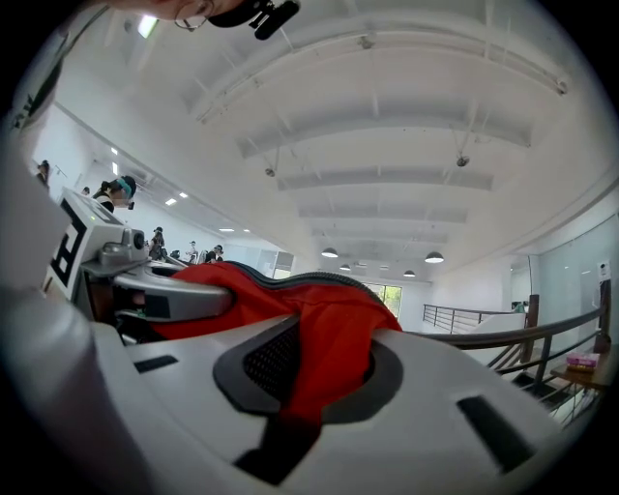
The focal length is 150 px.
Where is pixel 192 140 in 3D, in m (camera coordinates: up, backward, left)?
(2.015, -1.993, 2.267)

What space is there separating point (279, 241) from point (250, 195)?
1.879m

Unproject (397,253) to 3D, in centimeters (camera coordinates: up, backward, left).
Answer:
(-38.8, -592.1, -387.6)

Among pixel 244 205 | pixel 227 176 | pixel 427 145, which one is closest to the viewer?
pixel 427 145

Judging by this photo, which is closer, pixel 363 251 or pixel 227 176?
pixel 227 176

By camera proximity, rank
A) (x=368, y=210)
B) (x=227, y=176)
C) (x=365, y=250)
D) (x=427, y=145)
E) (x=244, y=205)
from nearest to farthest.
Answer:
1. (x=427, y=145)
2. (x=227, y=176)
3. (x=244, y=205)
4. (x=368, y=210)
5. (x=365, y=250)

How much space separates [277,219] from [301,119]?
121.32 inches

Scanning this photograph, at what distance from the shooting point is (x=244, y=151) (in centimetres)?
285.6

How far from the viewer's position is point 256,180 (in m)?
3.586

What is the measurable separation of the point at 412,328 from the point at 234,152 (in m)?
9.353

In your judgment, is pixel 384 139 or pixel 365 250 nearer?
pixel 384 139

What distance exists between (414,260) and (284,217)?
6.280m

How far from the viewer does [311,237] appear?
668.0 centimetres

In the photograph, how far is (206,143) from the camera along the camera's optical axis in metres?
2.226

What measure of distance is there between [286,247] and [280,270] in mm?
1588

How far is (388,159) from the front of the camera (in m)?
2.539

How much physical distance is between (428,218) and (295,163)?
4.162m

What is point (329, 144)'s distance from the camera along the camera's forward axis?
99.27 inches

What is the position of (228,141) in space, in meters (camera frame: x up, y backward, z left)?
(2.266, -2.557, 1.791)

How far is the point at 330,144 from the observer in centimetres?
252.0

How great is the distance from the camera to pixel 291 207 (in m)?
5.030

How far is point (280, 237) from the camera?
5033 millimetres

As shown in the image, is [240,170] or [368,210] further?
[368,210]
